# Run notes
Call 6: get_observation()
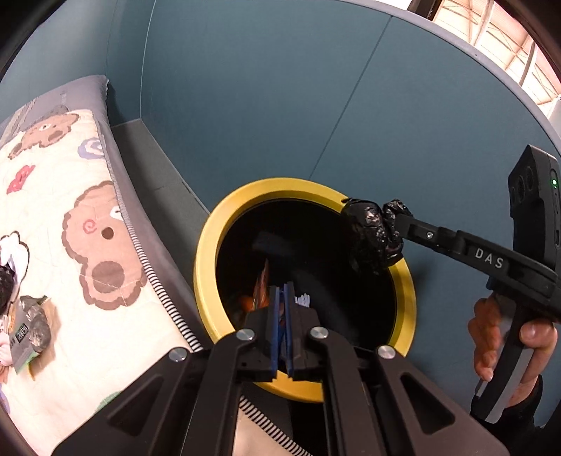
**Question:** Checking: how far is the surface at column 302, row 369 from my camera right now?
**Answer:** 6.5 centimetres from the camera.

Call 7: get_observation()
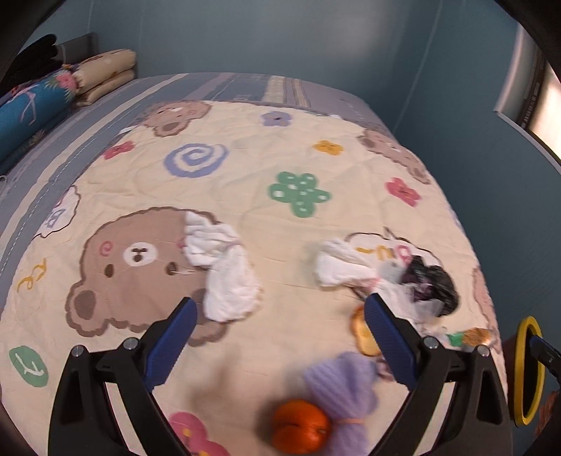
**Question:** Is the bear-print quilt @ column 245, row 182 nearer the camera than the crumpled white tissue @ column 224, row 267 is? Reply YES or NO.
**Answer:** NO

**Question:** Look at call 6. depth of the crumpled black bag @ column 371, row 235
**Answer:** The depth is 16.8 centimetres.

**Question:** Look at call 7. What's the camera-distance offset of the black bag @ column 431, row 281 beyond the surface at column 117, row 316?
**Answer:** The black bag @ column 431, row 281 is farther by 3.7 centimetres.

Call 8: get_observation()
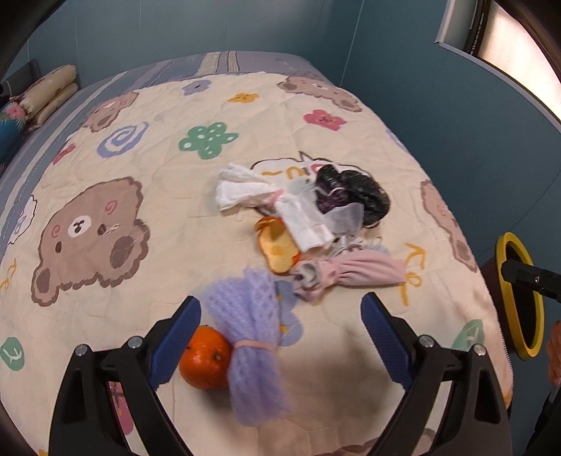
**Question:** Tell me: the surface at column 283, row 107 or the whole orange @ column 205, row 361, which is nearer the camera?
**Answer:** The whole orange @ column 205, row 361 sits closer.

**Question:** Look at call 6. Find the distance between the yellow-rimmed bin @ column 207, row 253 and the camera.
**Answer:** 18.5 centimetres or so.

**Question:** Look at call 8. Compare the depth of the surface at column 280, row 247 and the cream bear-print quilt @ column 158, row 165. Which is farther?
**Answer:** Probably the cream bear-print quilt @ column 158, row 165.

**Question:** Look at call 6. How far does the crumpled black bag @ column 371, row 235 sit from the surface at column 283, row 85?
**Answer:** I get 40.8 centimetres.

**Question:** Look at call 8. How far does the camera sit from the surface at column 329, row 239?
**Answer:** Estimated at 21.6 centimetres.

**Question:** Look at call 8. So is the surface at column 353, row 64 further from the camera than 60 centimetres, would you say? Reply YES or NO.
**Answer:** YES

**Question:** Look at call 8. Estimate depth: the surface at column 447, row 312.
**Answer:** 18.8 centimetres, roughly.

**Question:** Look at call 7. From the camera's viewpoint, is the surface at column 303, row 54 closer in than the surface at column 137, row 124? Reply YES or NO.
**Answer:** NO

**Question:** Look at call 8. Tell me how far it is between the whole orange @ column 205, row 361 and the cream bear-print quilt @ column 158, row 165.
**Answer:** Looks like 27.4 centimetres.

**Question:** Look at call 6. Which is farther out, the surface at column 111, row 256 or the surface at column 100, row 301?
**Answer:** That's the surface at column 111, row 256.

